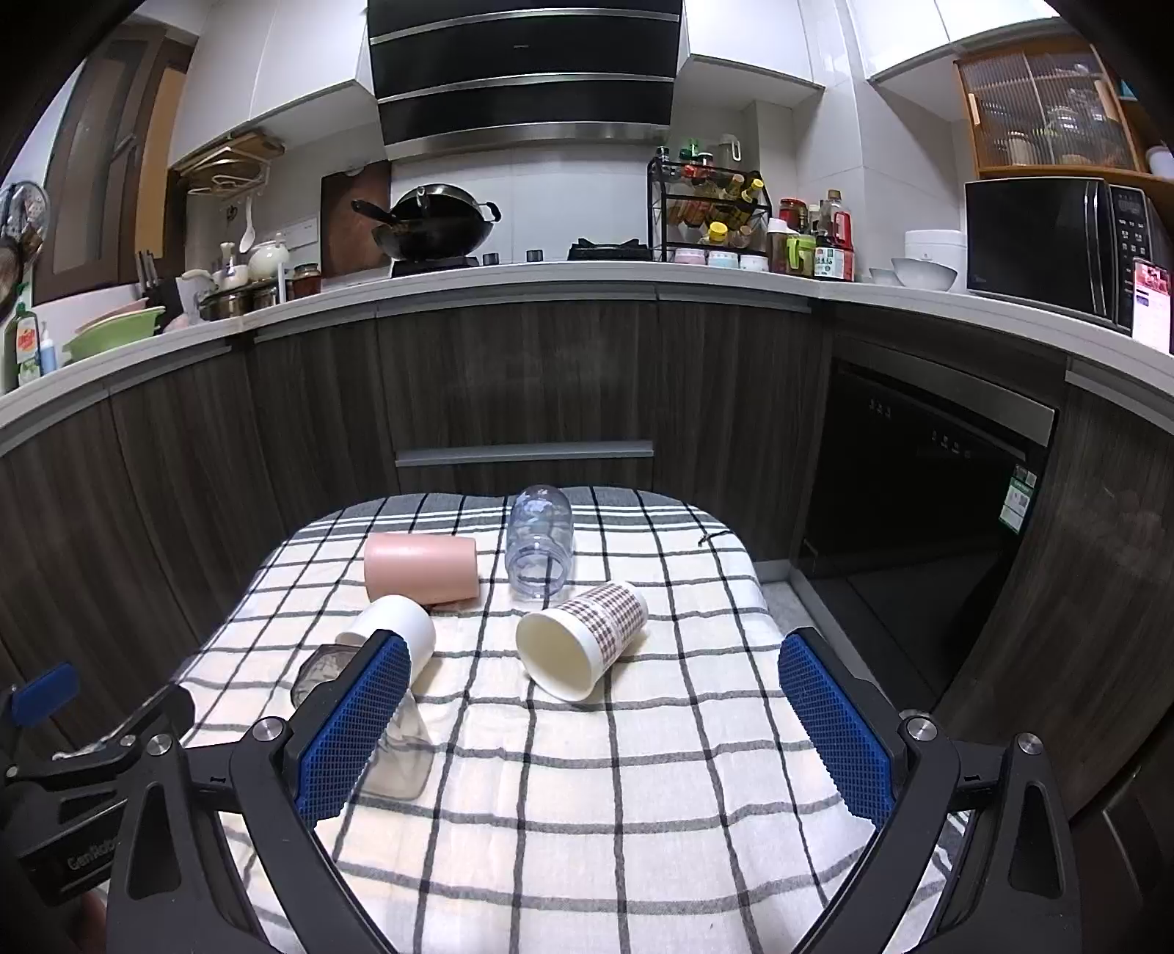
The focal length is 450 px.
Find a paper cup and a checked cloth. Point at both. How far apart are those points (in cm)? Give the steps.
Paper cup: pixel (569, 643), depth ~ 30.4 cm
Checked cloth: pixel (666, 813), depth ~ 22.7 cm
Difference in the image plane ~ 11.0 cm
Depth difference = 30.4 - 22.7 = 7.7 cm
Straight-line distance = sqrt(difference in the image plane**2 + depth difference**2) = sqrt(11.0**2 + 7.7**2) = 13.4 cm
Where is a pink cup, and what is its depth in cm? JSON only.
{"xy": [425, 568], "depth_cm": 38.7}
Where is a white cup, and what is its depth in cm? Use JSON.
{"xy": [397, 614], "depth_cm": 31.3}
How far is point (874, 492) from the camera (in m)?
0.768
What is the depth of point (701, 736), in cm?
28.0
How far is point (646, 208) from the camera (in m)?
1.212
